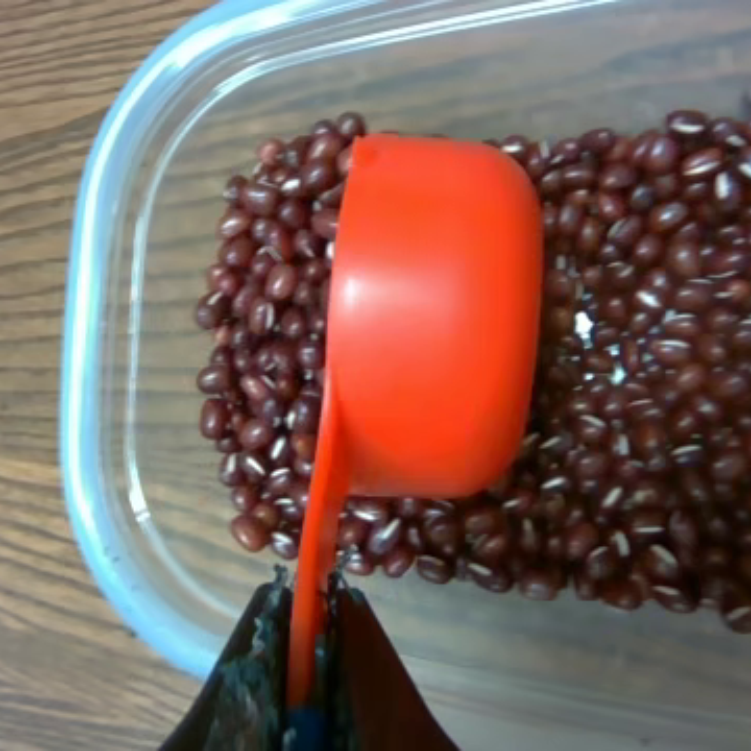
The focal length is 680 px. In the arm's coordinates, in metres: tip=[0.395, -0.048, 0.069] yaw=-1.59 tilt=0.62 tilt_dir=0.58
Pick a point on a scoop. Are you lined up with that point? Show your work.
Scoop: at (437, 272)
Where the gripper would land, going straight down: (400, 566)
Error right in the picture ≈ 0.016 m
Error up in the picture ≈ 0.048 m
Picture right, in the arm's axes = (cos(yaw), sin(yaw)) = (cos(-1.59), sin(-1.59)) = (-0.019, -1.000)
Picture up, in the arm's axes = (-sin(yaw), cos(yaw)) = (1.000, -0.019)
Move = error right × picture right + error up × picture up = 0.016 × (-0.019, -1.000) + 0.048 × (1.000, -0.019) = (0.048, -0.017) m
Target = tip + move = (0.395, -0.048) + (0.048, -0.017) = (0.443, -0.065) m
Distance to move = √(0.048² + (-0.017)²) = 0.051 m
Lined up (within 0.02 m)? 0.051 ≥ 0.02, so no
